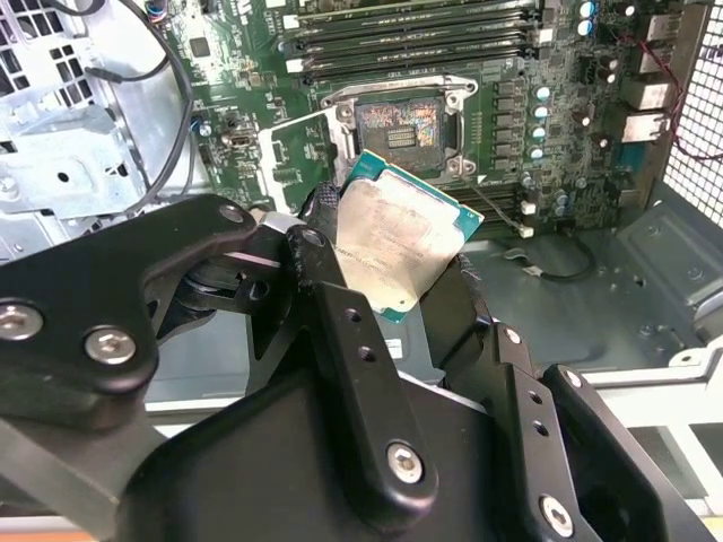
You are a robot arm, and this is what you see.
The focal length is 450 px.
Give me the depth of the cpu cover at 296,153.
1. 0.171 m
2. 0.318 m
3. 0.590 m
2
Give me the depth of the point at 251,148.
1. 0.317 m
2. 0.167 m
1
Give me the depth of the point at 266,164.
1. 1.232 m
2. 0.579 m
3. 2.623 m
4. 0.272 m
4
